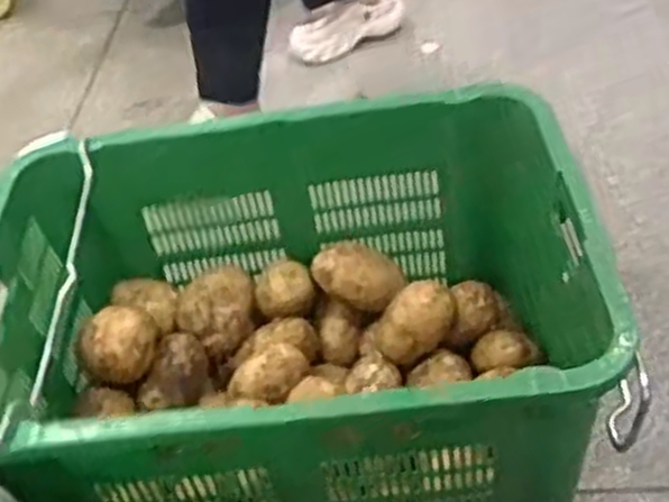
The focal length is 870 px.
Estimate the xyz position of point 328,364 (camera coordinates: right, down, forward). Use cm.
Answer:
(-0.7, 15.5, 118.6)

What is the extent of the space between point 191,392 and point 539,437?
0.474 m

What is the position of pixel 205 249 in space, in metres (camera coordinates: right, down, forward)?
(-0.182, 0.000, 1.263)

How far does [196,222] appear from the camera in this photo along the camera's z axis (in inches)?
49.00

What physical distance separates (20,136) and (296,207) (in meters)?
0.896

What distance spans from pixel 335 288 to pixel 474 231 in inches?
8.59

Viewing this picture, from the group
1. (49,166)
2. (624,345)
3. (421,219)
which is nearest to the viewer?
(624,345)

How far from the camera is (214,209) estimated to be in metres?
1.231

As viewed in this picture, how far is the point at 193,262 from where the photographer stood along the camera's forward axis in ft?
4.189

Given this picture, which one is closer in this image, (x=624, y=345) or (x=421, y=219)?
(x=624, y=345)

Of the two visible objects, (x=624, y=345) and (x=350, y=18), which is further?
(x=350, y=18)

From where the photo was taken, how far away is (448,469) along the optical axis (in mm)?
893

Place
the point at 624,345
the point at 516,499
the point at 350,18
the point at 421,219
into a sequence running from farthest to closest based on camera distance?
the point at 350,18, the point at 421,219, the point at 516,499, the point at 624,345

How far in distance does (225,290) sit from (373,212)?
0.794 ft

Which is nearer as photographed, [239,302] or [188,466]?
[188,466]

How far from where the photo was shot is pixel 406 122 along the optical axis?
1168 millimetres

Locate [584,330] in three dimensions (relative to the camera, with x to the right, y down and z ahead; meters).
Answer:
(0.261, 0.083, 0.893)

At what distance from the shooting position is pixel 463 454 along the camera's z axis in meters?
0.875

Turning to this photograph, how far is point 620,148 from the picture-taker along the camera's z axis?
1.599 meters

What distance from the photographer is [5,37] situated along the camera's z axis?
212.4 cm

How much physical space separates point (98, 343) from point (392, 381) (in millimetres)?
367

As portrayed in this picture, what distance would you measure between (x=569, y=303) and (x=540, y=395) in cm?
17.0

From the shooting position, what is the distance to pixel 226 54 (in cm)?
153.5
